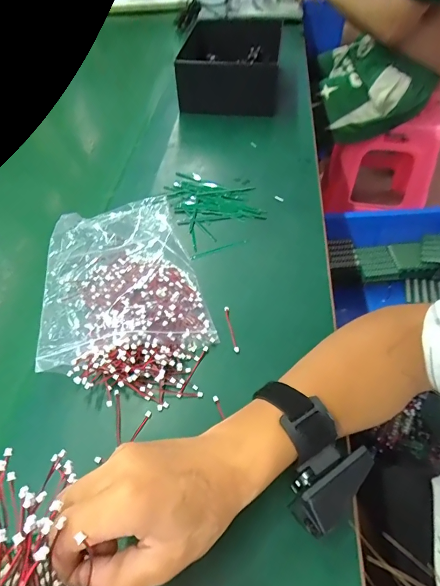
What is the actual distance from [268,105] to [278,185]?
0.224 meters

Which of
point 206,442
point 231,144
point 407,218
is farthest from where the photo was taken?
point 407,218

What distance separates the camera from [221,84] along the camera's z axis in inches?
26.24

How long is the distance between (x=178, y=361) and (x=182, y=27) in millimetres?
1056

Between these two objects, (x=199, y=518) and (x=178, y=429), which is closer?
(x=199, y=518)

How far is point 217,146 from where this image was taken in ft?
2.010

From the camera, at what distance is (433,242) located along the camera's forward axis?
886mm

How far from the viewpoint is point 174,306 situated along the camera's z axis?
1.281 feet

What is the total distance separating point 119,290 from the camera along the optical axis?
407mm

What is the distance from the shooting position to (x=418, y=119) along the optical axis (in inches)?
44.10

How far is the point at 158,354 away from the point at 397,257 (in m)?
0.714

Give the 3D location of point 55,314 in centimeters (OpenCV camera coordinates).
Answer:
(-16.9, 2.2, 38.1)

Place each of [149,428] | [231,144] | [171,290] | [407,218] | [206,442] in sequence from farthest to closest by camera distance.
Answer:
[407,218] → [231,144] → [171,290] → [149,428] → [206,442]

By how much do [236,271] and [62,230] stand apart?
0.233 m

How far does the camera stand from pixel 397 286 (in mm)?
891

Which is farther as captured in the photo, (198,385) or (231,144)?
(231,144)

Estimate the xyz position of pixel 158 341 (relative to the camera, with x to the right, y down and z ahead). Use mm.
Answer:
(-60, 47, 362)

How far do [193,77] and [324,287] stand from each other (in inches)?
18.63

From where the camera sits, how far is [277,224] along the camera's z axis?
0.494 meters

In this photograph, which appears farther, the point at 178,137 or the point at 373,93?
the point at 373,93

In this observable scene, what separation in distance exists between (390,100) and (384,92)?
98 millimetres

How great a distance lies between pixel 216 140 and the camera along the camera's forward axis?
2.047 ft

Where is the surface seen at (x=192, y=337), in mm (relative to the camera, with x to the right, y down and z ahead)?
(-28, 45, 378)
